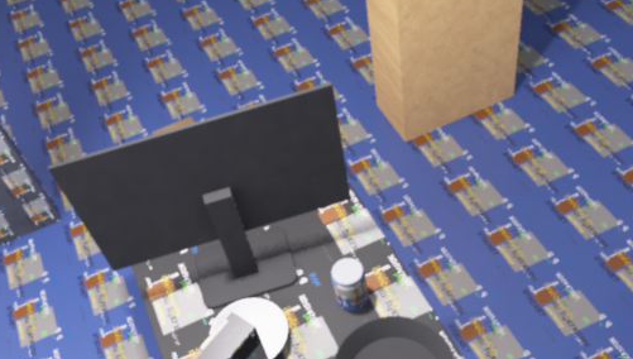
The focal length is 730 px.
From the camera's point of view, which is nearer: the point at (228, 158) or the point at (202, 355)? Tell me briefly. Answer: The point at (202, 355).
The monitor near (215, 191): more than 10 feet from the lens or not? Answer: nope
Which is closer to the camera if you compare the jar near (350, 285) and the point at (76, 296)? Tell me briefly. Answer: Looks like the jar near (350, 285).
I want to know how far the point at (185, 171) is from the camera. Answer in feet. Round it. Tell me briefly. Answer: Looks like 5 feet.
I'd like the distance from the camera to the point at (384, 209). Answer in feet. Round it. Tell me briefly. Answer: 8 feet.
Tell me how far into the scene the point at (200, 262) sits, measured from the camera. Answer in feet. Round it. Tell me briefly. Answer: Depth: 5 feet.
Checking: how far is the point at (351, 349) from my camera right now? Answer in feet. Round it. Tell me briefly. Answer: 5 feet.
